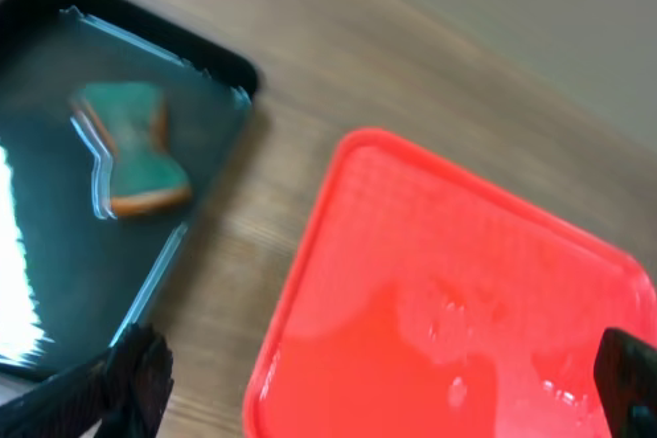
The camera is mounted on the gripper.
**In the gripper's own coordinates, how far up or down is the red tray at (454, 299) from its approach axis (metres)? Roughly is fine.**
0.18 metres down

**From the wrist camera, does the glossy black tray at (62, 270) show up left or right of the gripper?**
Left

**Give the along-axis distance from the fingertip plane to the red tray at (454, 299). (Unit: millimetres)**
237 millimetres

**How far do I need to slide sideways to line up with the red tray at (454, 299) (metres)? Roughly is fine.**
0.06 metres right

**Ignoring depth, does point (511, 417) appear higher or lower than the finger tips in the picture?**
Lower

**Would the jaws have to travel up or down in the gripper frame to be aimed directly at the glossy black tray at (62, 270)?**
Down

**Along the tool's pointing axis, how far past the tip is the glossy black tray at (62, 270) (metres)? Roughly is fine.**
0.15 metres

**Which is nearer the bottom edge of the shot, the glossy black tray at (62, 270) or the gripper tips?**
The gripper tips

